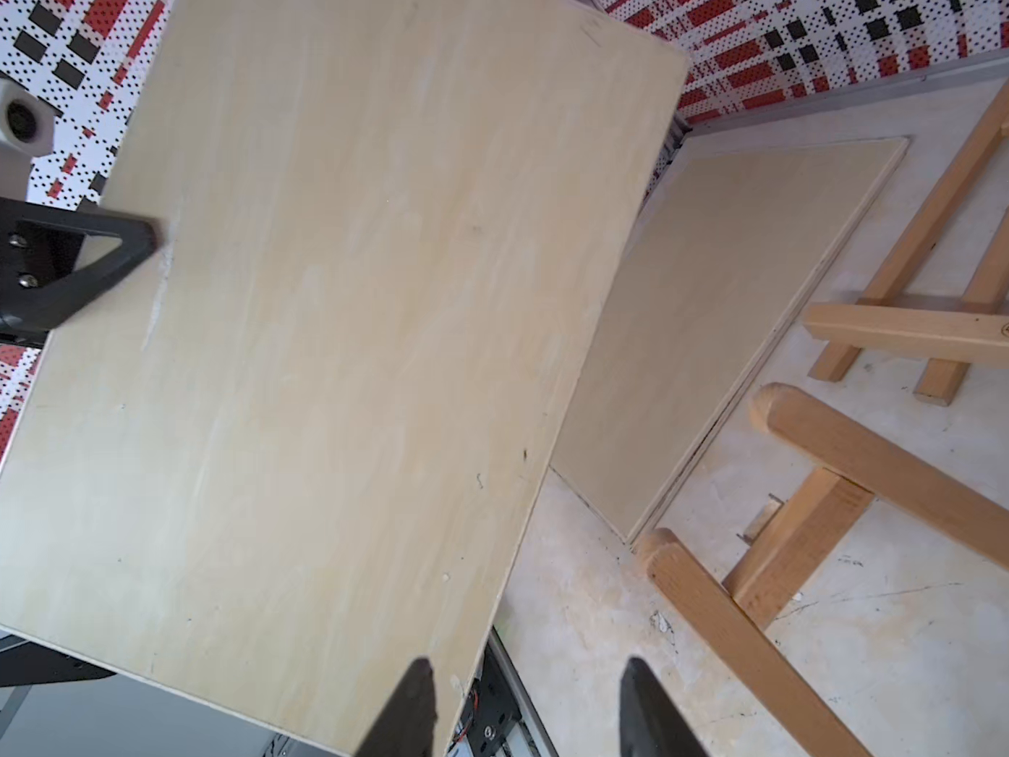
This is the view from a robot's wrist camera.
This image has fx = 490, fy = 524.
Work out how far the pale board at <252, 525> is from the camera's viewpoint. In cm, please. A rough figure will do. 27 centimeters
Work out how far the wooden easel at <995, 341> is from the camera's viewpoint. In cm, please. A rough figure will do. 31 centimeters
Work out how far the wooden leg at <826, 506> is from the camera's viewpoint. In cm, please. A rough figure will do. 18 centimeters
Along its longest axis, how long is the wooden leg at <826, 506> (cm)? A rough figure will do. 6 centimeters
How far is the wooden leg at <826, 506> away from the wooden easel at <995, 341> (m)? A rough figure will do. 0.24 meters
